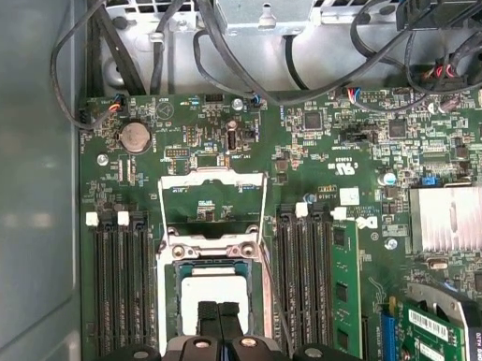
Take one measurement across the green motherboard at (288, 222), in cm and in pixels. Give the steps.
Actual size ≈ 16.2 cm
Endpoints: (288, 108), (288, 348)
Apparent size = 348 − 108 = 240 px
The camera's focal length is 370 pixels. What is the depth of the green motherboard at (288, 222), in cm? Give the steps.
Distance from the camera = focal length × actual size / apparent size = 370 × 16.2 / 240 = 25.0 cm
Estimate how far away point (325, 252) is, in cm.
24.6
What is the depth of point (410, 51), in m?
0.248
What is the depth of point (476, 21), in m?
0.203
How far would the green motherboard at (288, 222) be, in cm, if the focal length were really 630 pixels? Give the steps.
Distance from the camera = focal length × actual size / apparent size = 630 × 16.2 / 240 = 42.5 cm
